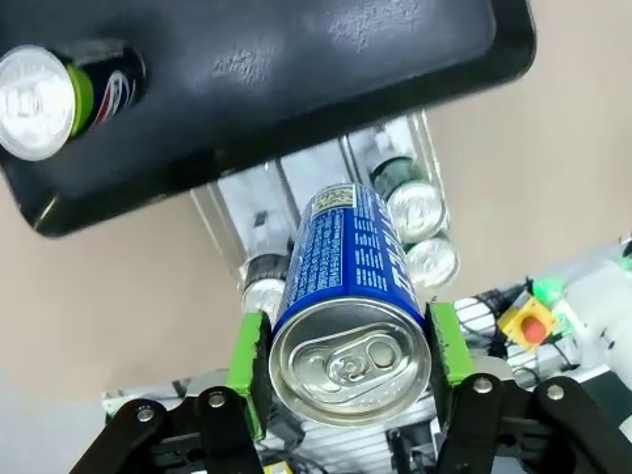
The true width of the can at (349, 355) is 4.1 cm.
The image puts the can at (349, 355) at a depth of 13.1 cm.
